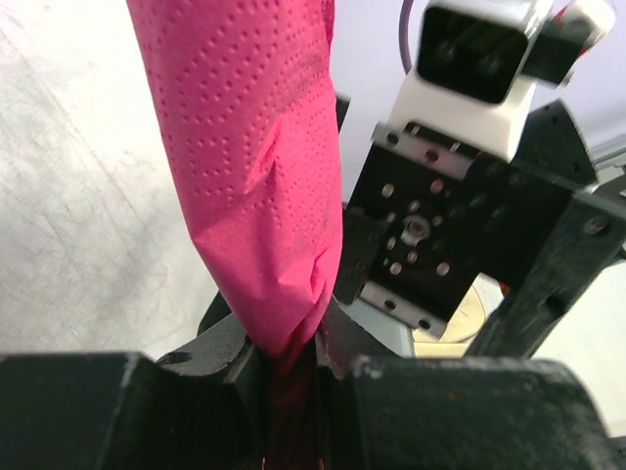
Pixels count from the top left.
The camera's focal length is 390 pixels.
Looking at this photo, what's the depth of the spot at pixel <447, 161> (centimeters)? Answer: Approximately 17.2cm.
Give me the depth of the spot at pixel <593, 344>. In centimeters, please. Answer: Approximately 216.6cm.
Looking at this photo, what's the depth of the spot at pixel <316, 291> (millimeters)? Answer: Approximately 86mm.
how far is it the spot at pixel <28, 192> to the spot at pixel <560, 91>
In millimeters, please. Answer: Approximately 732mm.
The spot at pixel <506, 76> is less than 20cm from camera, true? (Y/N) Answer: Y.
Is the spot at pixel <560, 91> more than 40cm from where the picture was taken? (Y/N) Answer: Y.
